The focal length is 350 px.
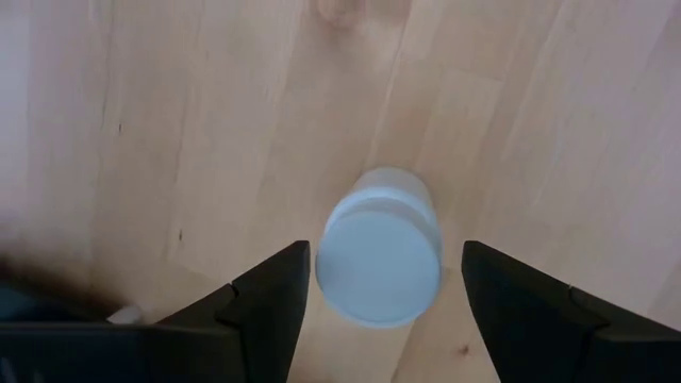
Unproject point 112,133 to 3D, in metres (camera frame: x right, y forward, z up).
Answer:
(-0.123, 0.182, 0.033)

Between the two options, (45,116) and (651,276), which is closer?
(651,276)

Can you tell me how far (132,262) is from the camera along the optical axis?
198 millimetres

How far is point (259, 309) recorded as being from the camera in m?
0.067

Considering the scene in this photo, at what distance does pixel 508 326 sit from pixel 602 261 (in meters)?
0.114

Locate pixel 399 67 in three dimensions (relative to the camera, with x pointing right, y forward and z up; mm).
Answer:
(25, 152, 57)

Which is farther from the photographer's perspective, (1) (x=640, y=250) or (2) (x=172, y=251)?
(2) (x=172, y=251)

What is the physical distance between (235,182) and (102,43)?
9.7 centimetres

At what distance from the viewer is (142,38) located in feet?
0.553

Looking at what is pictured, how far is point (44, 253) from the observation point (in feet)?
0.679

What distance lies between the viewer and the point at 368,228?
0.100 m

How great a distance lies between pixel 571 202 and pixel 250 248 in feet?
0.515

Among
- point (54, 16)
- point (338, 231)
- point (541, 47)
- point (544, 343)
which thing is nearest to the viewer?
point (544, 343)

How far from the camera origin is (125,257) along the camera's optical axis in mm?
198

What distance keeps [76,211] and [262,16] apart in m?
0.154

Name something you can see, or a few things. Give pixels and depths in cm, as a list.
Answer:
- upright bottle (381, 261): 10.1 cm

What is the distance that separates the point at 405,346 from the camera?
181 mm

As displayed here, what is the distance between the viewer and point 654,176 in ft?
0.477
